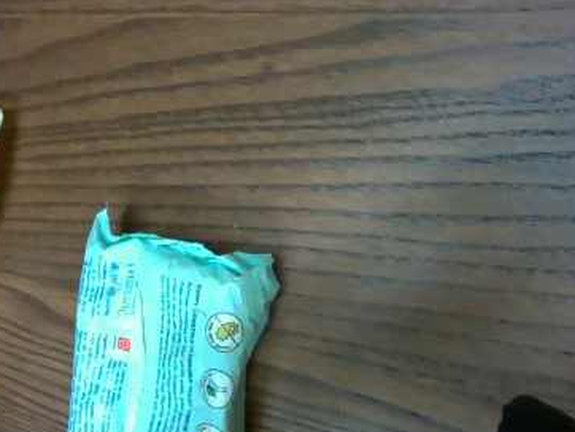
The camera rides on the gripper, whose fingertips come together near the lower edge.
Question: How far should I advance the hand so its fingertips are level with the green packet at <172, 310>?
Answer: Roughly 7.6 cm.

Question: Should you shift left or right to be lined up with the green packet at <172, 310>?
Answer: Left.

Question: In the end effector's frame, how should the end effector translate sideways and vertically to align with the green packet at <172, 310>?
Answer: Left: 2.8 cm / down: 2.6 cm.

